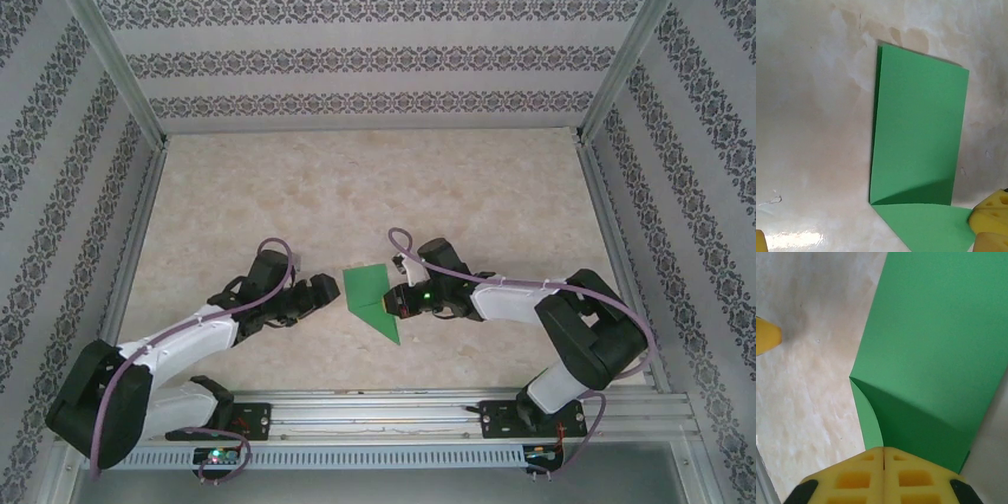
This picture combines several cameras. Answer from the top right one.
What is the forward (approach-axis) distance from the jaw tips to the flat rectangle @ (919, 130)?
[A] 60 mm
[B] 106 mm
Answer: B
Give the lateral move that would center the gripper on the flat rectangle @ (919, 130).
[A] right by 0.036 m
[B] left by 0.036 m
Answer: A
